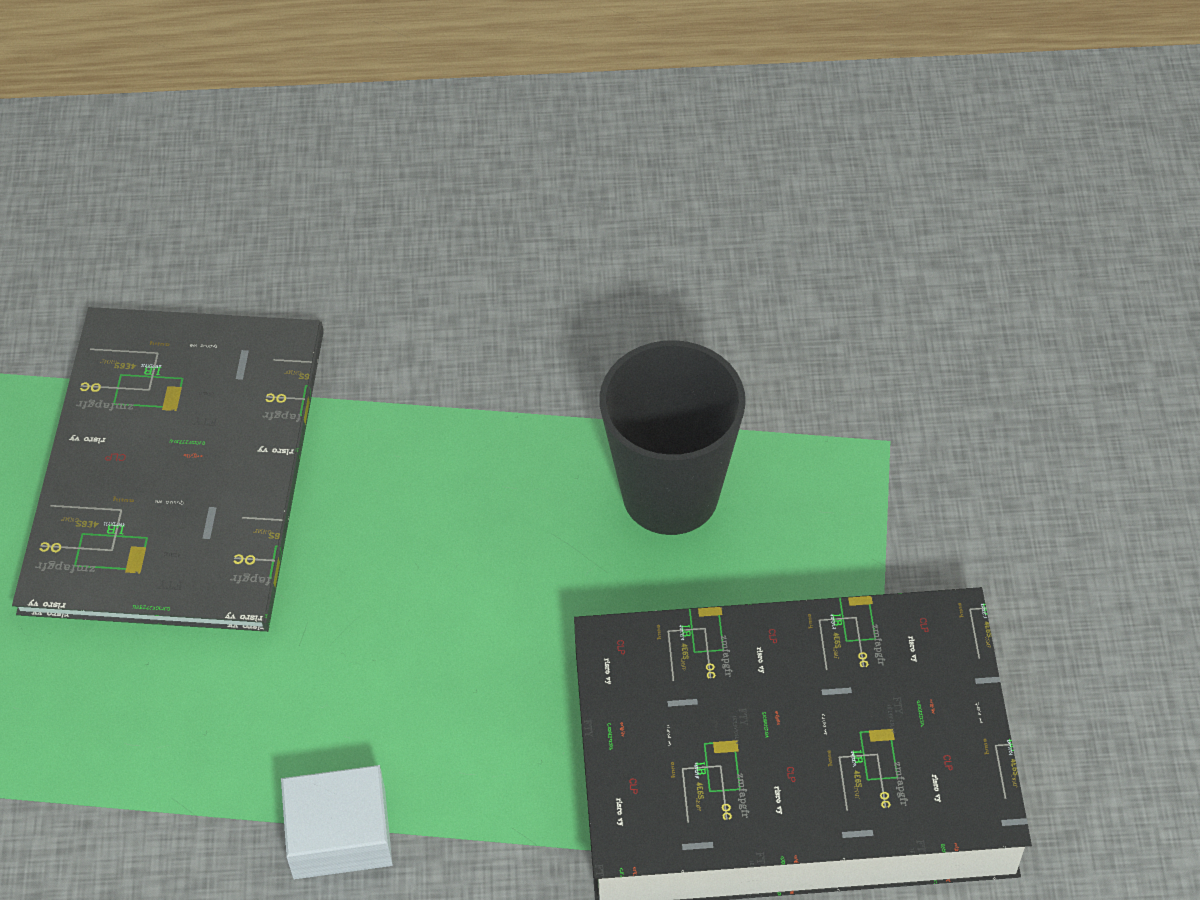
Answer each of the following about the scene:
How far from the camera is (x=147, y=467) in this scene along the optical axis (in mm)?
1097

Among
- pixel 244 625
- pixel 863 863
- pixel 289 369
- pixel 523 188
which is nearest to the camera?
pixel 863 863

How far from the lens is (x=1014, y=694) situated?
1.034m

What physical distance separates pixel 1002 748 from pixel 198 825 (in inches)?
13.71

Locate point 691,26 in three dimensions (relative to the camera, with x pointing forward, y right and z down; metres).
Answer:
(2.482, 0.098, -0.455)

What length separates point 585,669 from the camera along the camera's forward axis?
39.61 inches

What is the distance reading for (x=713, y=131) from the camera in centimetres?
122.1

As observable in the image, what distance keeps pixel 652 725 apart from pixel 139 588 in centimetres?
25.0

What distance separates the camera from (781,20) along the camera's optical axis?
2.485 meters

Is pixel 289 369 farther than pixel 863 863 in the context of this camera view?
Yes

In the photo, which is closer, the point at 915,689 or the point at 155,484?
the point at 915,689

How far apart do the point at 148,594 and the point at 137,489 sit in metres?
0.058

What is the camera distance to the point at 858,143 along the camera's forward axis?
121.5 cm

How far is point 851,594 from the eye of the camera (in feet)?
3.489

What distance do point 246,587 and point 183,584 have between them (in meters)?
0.029

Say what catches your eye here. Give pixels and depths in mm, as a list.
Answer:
- block [336, 822]: 976 mm
- cup [671, 419]: 1084 mm

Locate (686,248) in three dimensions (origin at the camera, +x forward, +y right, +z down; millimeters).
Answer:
(1178, 44, -103)

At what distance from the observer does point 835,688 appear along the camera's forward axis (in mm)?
999
